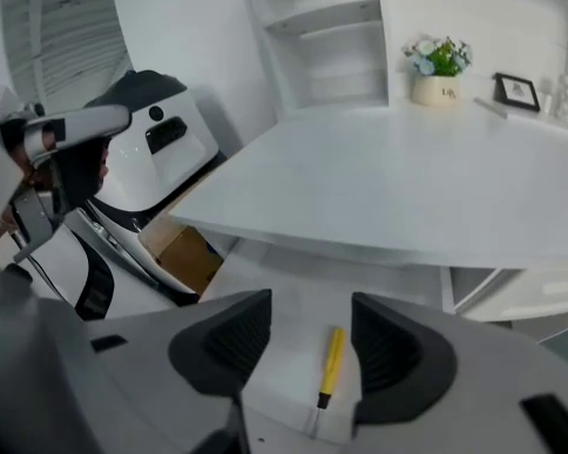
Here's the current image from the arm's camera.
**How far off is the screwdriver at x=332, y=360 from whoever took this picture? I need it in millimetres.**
218mm.

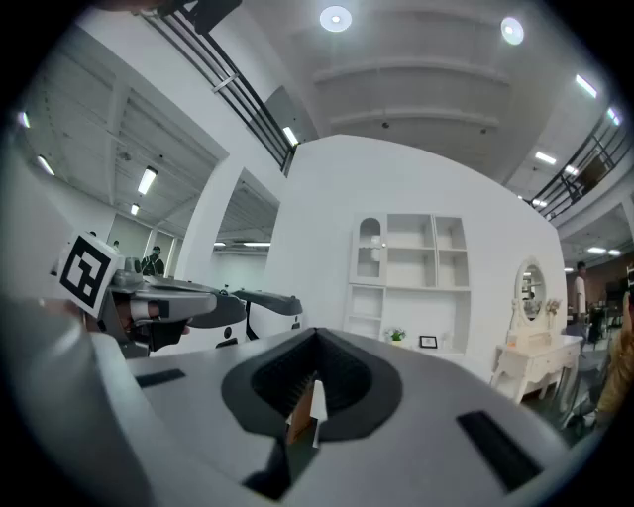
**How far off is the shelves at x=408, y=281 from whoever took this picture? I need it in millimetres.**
1226mm.

